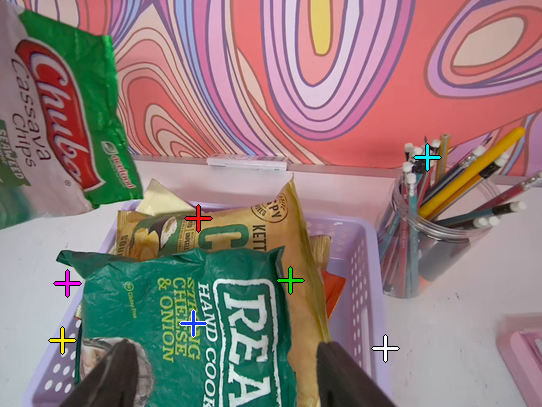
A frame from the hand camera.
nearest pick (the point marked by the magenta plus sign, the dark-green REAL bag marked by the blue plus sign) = dark-green REAL bag marked by the blue plus sign
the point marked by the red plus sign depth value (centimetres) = 28.8
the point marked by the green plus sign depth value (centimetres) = 25.2
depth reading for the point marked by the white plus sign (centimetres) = 25.8
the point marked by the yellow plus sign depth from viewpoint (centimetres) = 25.7
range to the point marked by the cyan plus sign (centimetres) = 24.8
